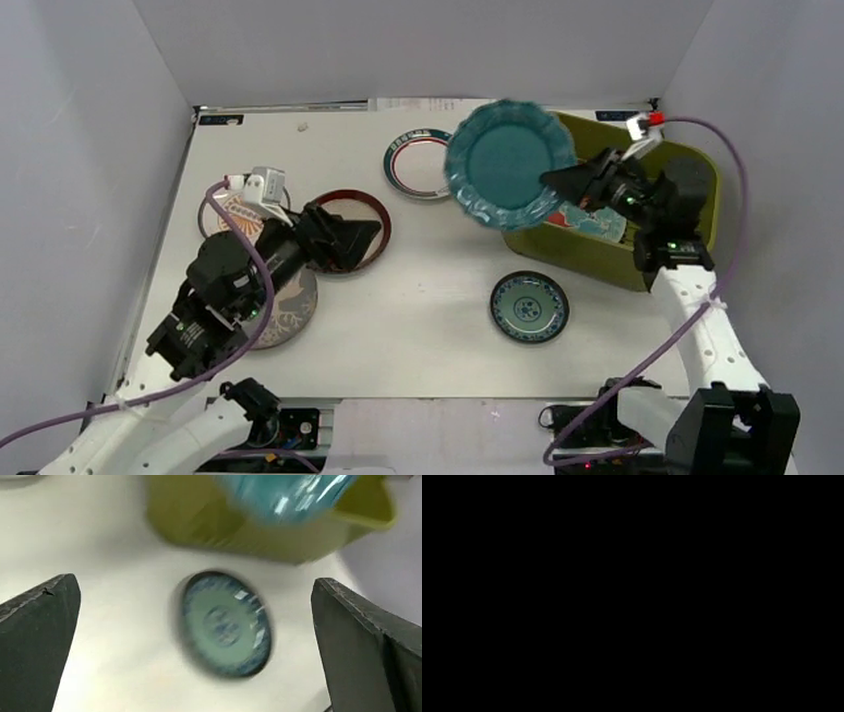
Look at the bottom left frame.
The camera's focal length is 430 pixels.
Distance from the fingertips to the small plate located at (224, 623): 43.0 cm.
